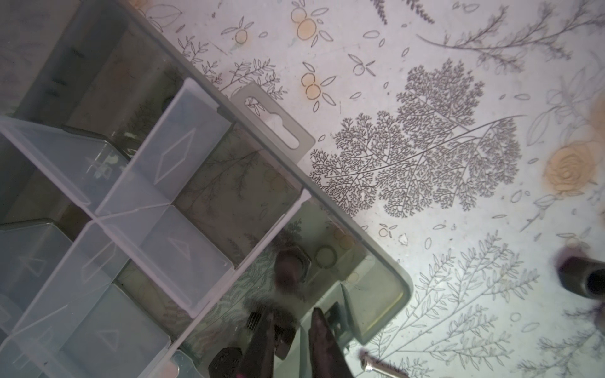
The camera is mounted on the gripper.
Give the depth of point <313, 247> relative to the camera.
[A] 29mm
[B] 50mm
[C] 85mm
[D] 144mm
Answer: D
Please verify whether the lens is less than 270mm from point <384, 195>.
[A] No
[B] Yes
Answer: B
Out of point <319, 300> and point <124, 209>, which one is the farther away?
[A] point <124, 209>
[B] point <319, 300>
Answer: B
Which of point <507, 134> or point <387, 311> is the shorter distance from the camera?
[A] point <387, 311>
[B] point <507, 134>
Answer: A
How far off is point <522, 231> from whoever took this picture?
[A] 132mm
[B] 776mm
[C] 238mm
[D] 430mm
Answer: A
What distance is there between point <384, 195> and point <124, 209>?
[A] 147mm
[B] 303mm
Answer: A
